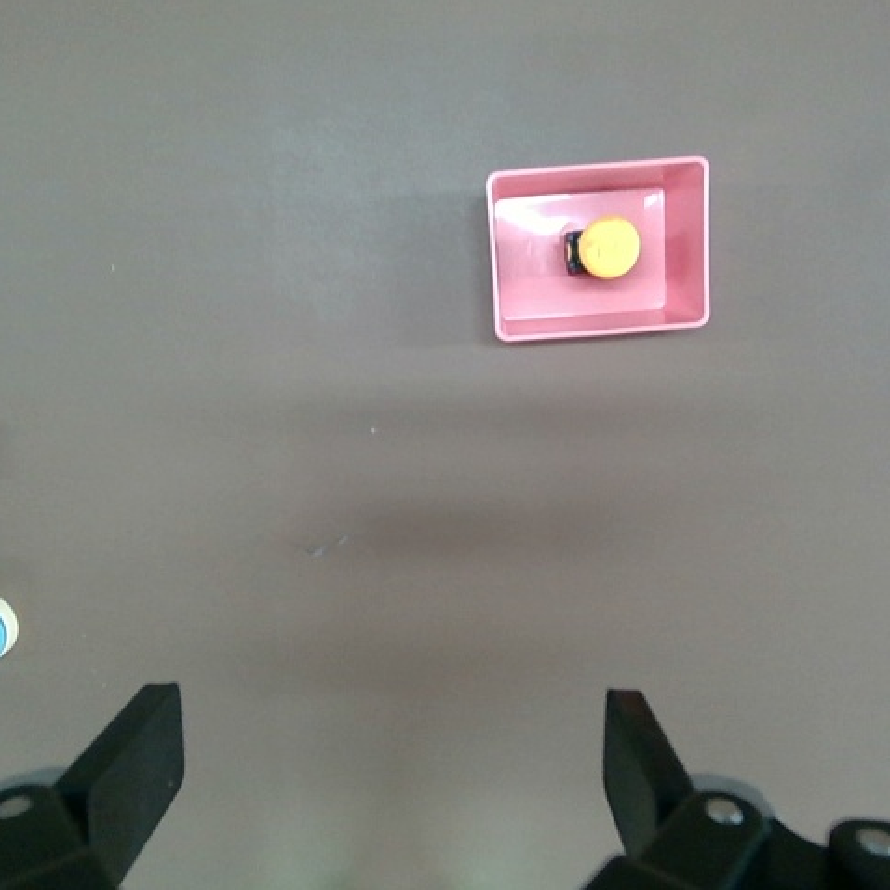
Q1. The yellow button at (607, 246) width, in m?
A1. ~0.040 metres

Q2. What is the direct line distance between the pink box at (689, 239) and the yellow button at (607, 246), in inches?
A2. ~3.0 inches

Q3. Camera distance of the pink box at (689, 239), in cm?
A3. ~49.7 centimetres

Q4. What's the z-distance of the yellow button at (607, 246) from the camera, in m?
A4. ~0.462 metres

